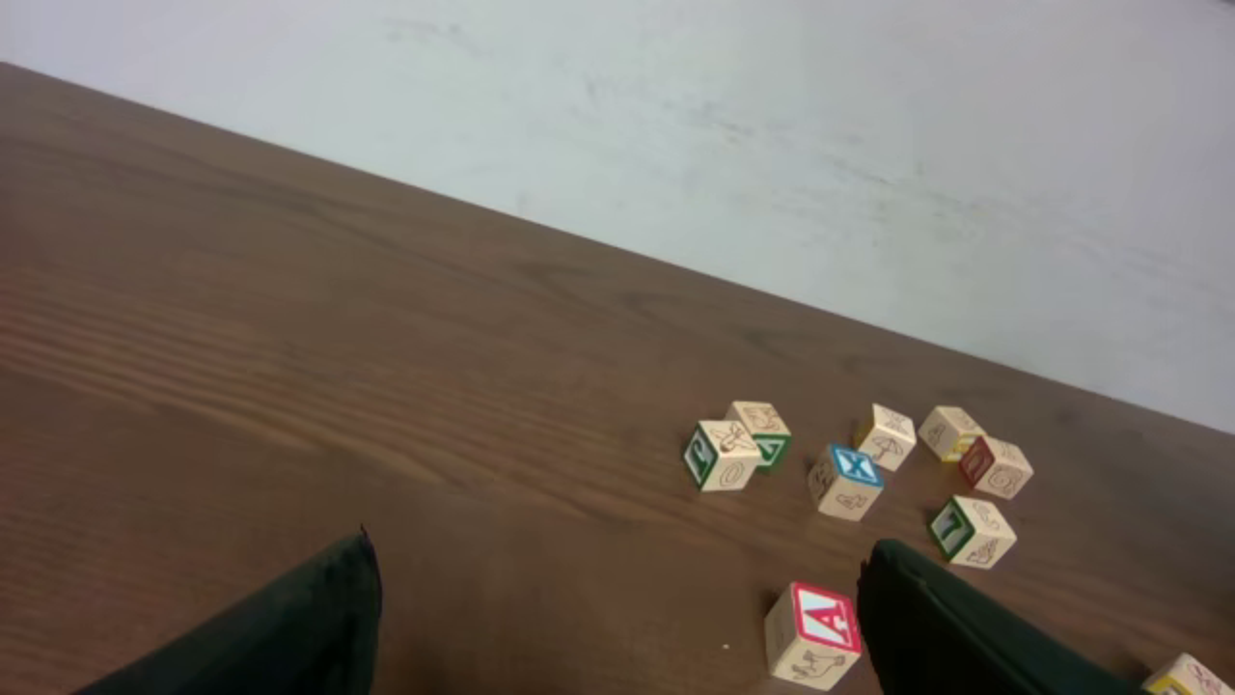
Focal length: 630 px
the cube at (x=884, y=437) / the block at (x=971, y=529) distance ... 3.1 inches
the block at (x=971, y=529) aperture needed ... 1.6 inches
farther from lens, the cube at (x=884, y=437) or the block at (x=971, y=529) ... the cube
